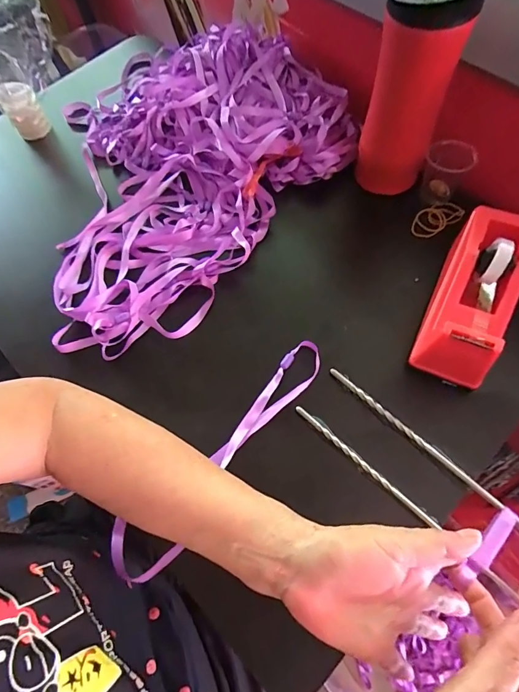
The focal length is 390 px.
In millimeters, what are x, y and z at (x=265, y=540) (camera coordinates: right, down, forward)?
(3, 130, 260)

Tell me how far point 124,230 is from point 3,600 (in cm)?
38.4

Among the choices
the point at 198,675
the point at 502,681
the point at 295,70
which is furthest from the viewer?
the point at 295,70

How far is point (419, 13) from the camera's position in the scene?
1.072ft

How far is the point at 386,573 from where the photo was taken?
246 mm

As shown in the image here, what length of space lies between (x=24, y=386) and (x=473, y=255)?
39.3 centimetres

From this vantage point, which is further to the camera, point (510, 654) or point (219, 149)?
point (219, 149)

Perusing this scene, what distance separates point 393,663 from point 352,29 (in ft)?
2.189

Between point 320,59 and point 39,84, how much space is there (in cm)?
40.3

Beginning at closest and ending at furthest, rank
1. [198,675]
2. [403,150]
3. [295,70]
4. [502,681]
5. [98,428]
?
[502,681], [98,428], [198,675], [403,150], [295,70]

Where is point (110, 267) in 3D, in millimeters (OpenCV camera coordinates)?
(-177, -92, 449)

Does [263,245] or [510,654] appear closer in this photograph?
[510,654]

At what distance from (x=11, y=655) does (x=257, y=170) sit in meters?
0.474

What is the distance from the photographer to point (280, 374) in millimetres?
376

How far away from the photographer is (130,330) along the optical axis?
405 mm

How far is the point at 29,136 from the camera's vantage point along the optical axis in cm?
58.9

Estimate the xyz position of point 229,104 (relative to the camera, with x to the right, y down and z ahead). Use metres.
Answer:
(-0.041, -0.304, 0.491)

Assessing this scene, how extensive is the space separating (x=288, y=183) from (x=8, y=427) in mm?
404

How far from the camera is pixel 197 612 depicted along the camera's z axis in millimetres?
403

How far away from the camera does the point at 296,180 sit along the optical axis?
0.483 metres

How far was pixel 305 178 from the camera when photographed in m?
0.479

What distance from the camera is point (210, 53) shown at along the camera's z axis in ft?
1.709

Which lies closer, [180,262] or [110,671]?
[110,671]
